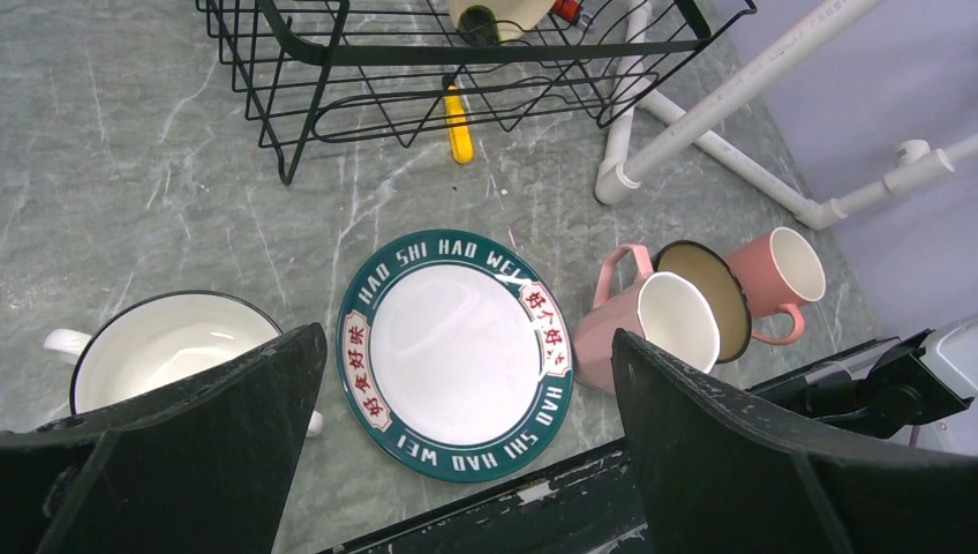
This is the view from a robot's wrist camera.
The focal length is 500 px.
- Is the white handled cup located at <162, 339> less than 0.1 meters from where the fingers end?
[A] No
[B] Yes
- [A] No
